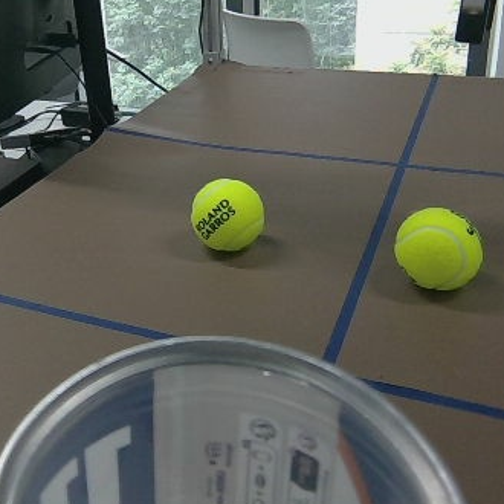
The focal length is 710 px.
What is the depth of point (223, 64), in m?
1.30
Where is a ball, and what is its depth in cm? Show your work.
Pixel: (437, 243)
Opposite edges: (439, 208), (439, 289)
Apparent span = 289 − 208 = 81 px
Real span ≈ 6.6 cm
Distance = focal length × real span / apparent span = 710 × 6.6 / 81 = 57.9 cm
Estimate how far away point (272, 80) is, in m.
1.19
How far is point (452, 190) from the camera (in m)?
0.77
